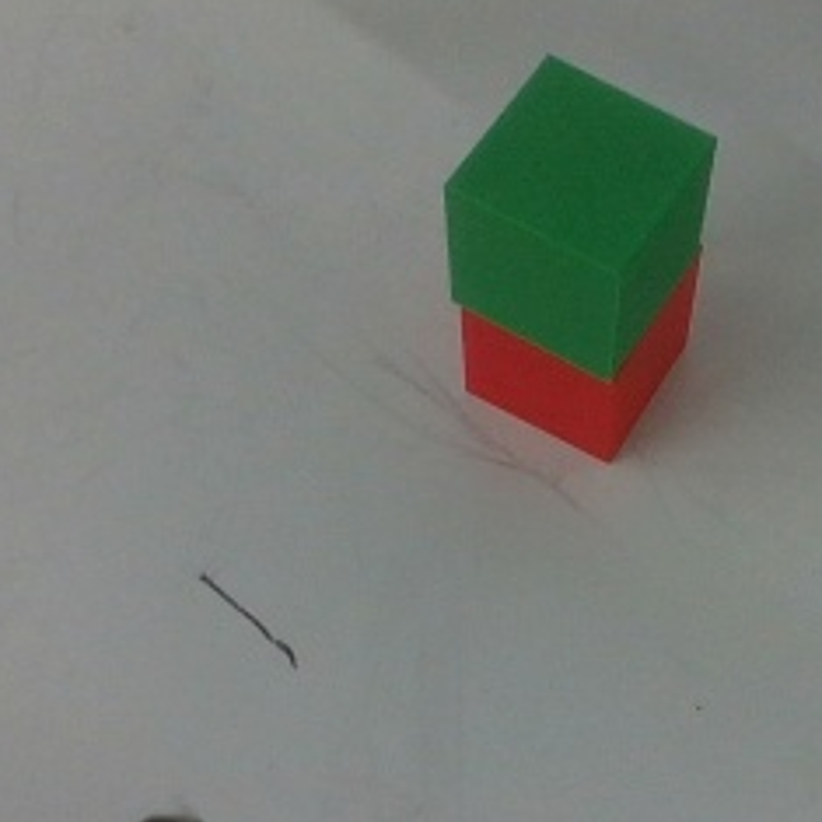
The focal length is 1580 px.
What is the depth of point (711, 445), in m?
0.472
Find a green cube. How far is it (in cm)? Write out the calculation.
Position in the image: (578, 187)
Edges: (514, 333), (631, 98)
Size in the image = √((631 − 514)² + (333 − 98)²) = 263 px
Physical size ≈ 6.9 cm
Depth = focal length × physical size / size in the image = 1580 × 6.9 / 263 = 41.5 cm
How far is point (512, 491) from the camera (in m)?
0.458
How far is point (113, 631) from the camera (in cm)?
42.8
